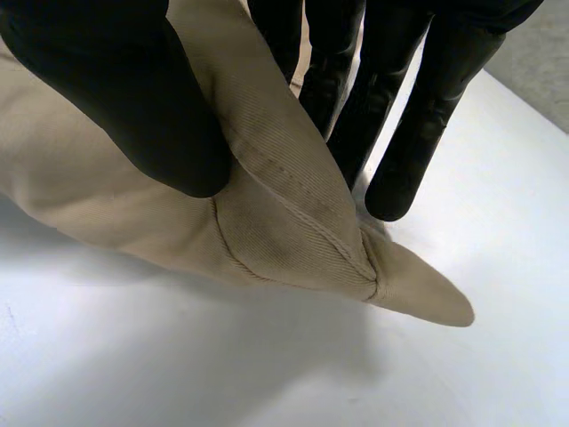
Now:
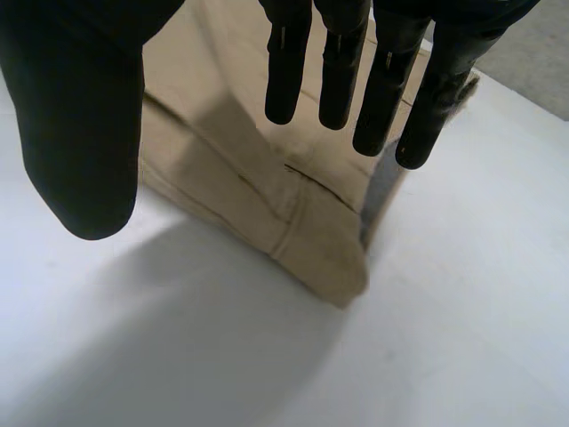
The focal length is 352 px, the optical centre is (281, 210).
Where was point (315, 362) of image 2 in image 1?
[284, 386]
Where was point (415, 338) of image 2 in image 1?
[388, 390]
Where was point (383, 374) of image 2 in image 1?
[345, 414]
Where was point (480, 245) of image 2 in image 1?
[491, 314]
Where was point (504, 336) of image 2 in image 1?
[486, 413]
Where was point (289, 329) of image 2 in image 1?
[269, 351]
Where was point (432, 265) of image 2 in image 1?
[430, 323]
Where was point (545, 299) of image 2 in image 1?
[549, 387]
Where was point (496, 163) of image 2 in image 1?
[541, 232]
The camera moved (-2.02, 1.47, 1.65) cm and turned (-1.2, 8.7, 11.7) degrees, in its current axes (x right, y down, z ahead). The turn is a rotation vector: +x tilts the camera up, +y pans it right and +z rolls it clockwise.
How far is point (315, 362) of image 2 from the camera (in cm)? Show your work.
Same point in image 1: (284, 386)
Lens distortion: small
Corrected for the turn = (284, 386) rotated by (1.2, -8.7, -11.7) degrees = (266, 379)
Shift in x = 266 - 315 = -49 px
Pixels from centre = 266 - 281 = -15 px
Depth = (focal length × move right - pixels from centre × move ahead) / shift = (352 × (-2.02) - (-15) × 1.65) / (-49) = (-711.04 - (-24.75)) / (-49) = -686.29 / (-49) = 14.0 cm
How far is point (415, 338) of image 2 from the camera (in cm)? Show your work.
Same point in image 1: (388, 390)
Lens distortion: small
Corrected for the turn = (388, 390) rotated by (1.2, -8.7, -11.7) degrees = (363, 355)
Shift in x = 363 - 415 = -52 px
Pixels from centre = 363 - 281 = 82 px
Depth = (focal length × move right - pixels from centre × move ahead) / shift = (352 × (-2.02) - 82 × 1.65) / (-52) = (-711.04 - 135.3) / (-52) = -846.34 / (-52) = 16.3 cm
